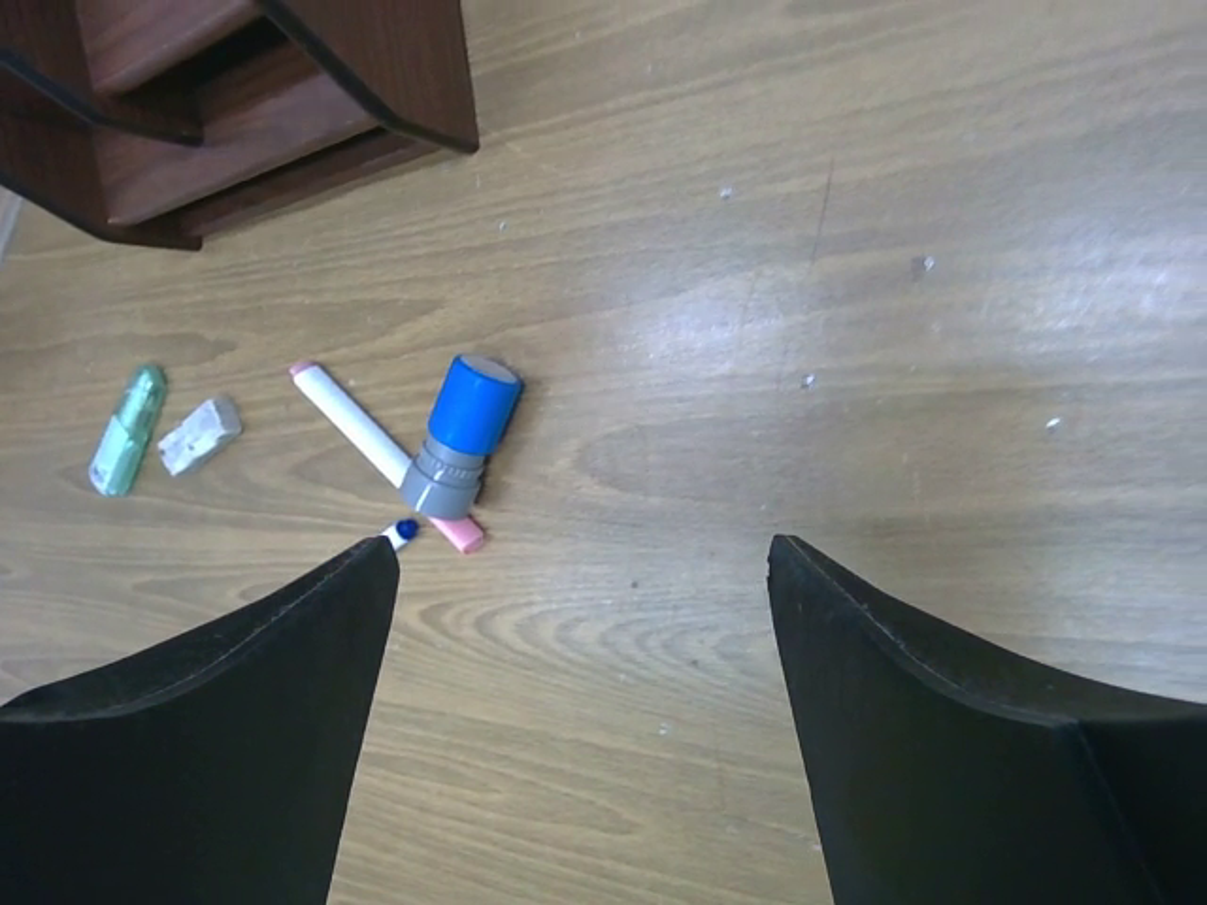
object width the blue cap at (479, 391) (centimetres) = 2.7
the marker at (315, 385) depth (from camera) (centimetres) = 33.4
spatial distance the marker at (315, 385) to the blue cap at (479, 391) (centimetres) = 10.6
the blue cap at (479, 391) depth from viewpoint (centimetres) = 27.2
